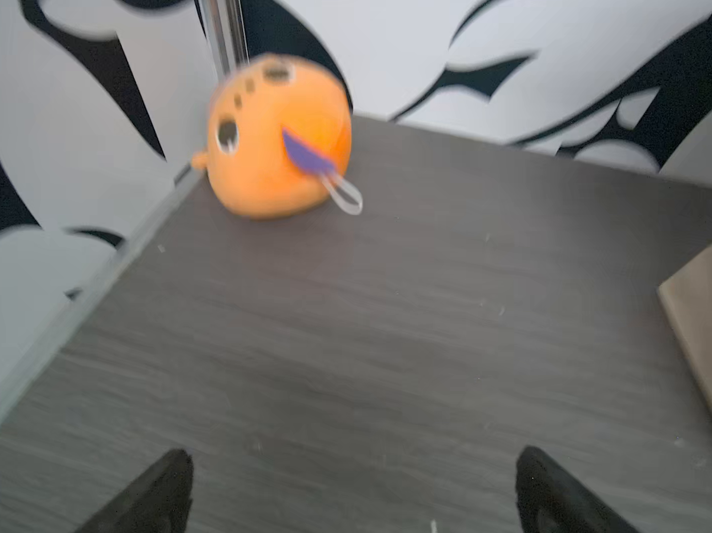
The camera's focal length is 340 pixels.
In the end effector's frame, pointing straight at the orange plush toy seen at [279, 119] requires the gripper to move up.
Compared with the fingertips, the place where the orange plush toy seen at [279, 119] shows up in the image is higher.
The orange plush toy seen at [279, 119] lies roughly 197 millimeters from the fingertips.
